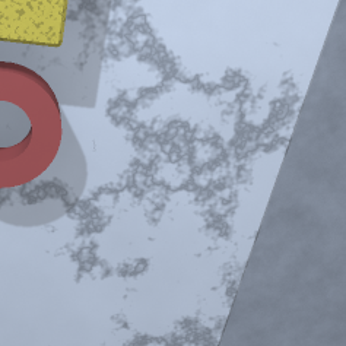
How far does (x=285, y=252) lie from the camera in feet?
4.244

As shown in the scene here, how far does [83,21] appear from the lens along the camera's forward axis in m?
0.334

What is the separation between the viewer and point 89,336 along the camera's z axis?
40.9 cm

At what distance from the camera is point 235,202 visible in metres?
0.390
